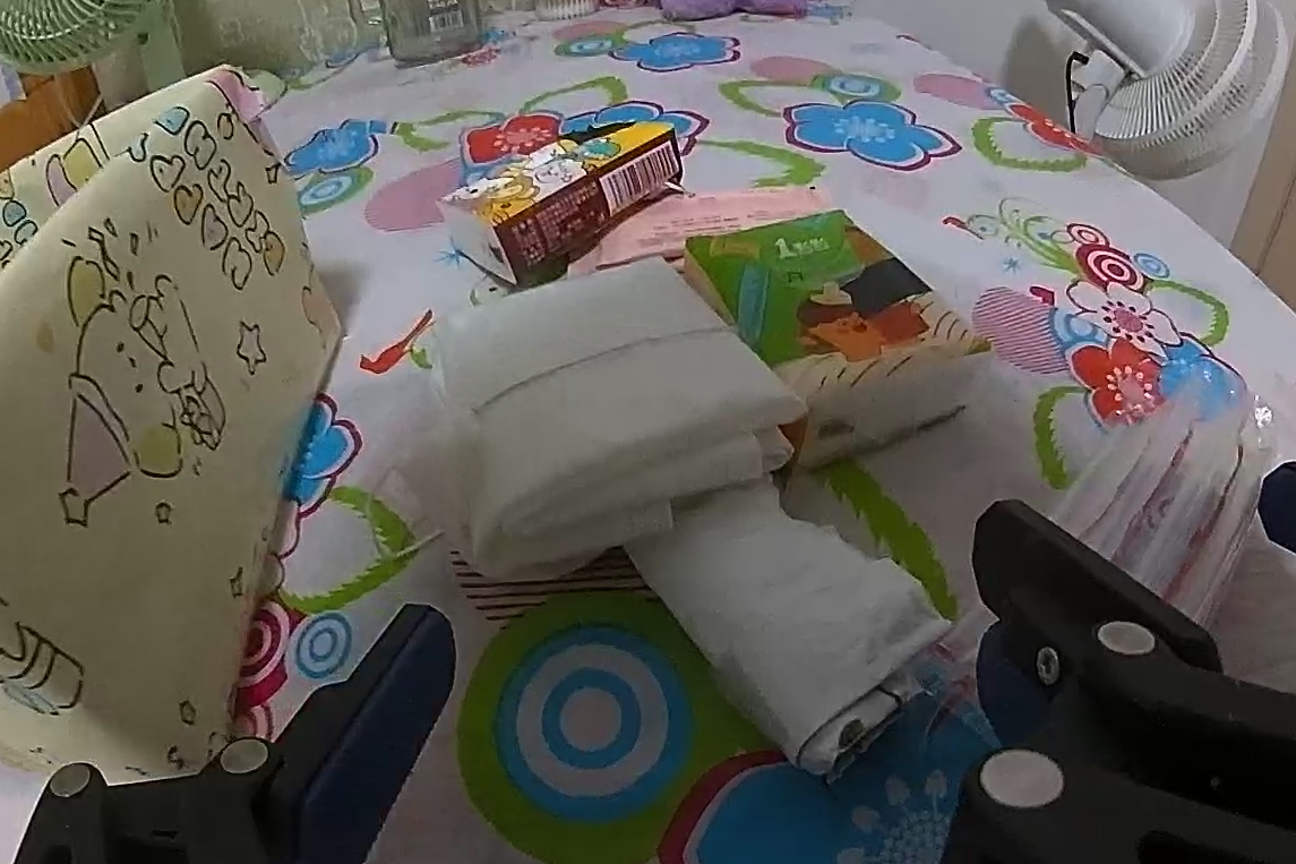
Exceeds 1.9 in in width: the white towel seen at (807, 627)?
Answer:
no
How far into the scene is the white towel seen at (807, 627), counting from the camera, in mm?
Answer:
114 mm
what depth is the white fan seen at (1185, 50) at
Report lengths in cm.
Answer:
50.7 cm
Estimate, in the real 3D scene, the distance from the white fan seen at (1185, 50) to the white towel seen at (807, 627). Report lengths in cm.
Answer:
73.0 cm
